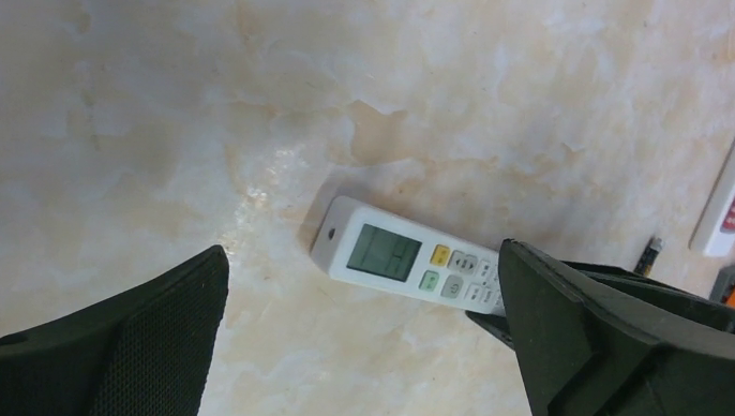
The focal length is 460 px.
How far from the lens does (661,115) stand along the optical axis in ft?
1.080

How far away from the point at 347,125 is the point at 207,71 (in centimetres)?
6.3

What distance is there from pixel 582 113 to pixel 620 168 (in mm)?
72

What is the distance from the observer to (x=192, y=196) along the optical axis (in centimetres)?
18.1

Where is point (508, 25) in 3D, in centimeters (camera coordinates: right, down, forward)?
(7.1, -9.2, 22.9)

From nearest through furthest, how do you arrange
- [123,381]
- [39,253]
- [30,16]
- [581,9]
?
1. [123,381]
2. [30,16]
3. [39,253]
4. [581,9]

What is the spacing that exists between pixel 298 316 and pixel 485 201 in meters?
0.123

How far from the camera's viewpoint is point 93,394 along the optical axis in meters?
0.074

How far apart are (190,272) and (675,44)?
1.125 feet

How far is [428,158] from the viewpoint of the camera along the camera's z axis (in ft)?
0.766

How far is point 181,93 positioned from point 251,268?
8.0 cm

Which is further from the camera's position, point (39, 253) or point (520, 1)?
point (520, 1)

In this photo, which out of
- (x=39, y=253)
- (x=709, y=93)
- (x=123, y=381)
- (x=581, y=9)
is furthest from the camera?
(x=709, y=93)

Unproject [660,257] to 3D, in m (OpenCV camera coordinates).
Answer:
(0.262, 0.045, 0.411)

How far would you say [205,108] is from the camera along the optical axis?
171 mm

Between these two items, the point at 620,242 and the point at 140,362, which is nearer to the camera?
the point at 140,362

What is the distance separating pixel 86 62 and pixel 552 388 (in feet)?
0.540

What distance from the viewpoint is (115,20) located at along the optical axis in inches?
5.79

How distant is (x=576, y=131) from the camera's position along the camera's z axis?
0.286m

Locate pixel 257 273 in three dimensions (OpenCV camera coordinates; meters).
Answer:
(-0.049, 0.029, 0.208)

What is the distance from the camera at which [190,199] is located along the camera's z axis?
181 millimetres

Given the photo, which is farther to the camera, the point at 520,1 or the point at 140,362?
the point at 520,1

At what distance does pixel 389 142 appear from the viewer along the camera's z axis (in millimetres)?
218
